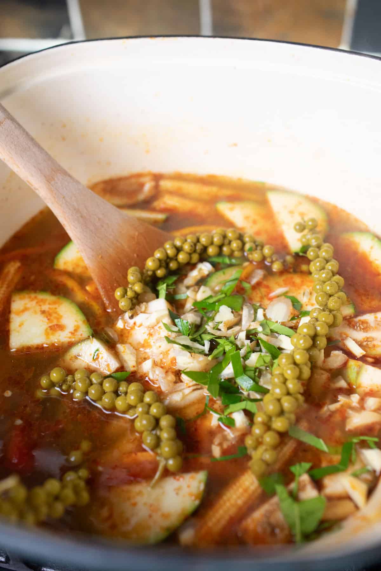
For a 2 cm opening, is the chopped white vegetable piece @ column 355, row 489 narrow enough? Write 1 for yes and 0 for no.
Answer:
1
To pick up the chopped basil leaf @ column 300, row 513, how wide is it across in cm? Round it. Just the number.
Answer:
2
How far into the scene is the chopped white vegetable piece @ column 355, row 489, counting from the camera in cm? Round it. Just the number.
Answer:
31
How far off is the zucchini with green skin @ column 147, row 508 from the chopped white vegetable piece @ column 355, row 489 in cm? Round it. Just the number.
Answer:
9
